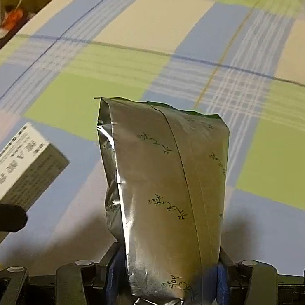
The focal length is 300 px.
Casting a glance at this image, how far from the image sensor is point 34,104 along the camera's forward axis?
1.258 feet

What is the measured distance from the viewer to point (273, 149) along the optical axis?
287 millimetres

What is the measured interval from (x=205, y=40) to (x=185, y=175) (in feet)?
1.13

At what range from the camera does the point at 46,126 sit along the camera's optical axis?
35.5 centimetres

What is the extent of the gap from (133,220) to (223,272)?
0.116 feet

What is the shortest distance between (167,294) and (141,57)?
358 millimetres

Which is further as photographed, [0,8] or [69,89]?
[0,8]

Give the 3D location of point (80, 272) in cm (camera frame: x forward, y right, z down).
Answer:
(8.8, -2.2, 3.6)

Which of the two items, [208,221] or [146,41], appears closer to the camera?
[208,221]

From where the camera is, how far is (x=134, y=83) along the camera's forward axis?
0.38 m

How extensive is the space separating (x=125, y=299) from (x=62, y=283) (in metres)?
0.02

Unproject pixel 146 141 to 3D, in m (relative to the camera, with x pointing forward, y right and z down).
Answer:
(0.110, -0.002, -0.004)

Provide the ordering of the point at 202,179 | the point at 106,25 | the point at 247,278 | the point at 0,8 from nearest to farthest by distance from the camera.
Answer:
the point at 247,278, the point at 202,179, the point at 106,25, the point at 0,8

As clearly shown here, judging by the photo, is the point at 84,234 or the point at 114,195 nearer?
the point at 114,195

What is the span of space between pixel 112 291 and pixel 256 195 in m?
0.20

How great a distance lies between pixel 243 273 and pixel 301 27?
433 mm

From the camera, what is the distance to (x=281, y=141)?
0.29m

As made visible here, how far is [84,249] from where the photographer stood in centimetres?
25.6

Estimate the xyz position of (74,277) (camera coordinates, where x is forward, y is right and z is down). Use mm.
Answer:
(85, -24, 37)

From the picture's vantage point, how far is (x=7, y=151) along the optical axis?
0.640ft

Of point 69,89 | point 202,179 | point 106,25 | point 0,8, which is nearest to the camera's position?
point 202,179

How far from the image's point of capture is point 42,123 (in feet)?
1.18

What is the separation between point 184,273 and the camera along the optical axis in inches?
3.78
